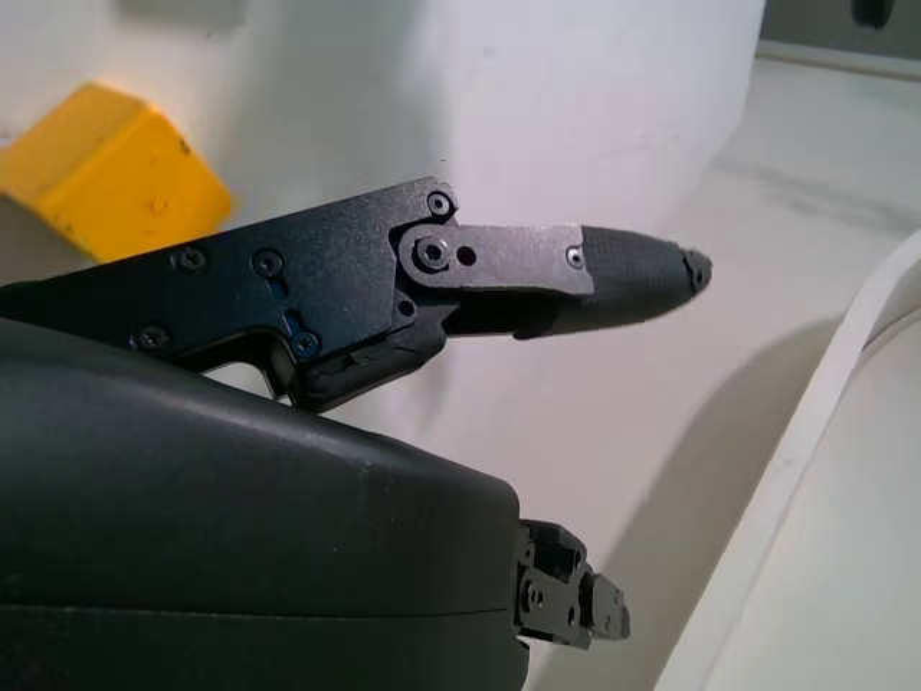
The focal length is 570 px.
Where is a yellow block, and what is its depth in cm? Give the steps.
Position in the image: (108, 172)
Opposite edges: (60, 233), (176, 128)
Size in the image = sqrt((176 - 60)^2 + (233 - 128)^2) = 156 px
Actual size: about 4.9 cm
Distance = focal length * actual size / size in the image = 570 * 4.9 / 156 = 17.9 cm
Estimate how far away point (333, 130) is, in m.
0.290
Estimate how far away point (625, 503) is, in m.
0.793
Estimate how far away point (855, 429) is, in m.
0.752
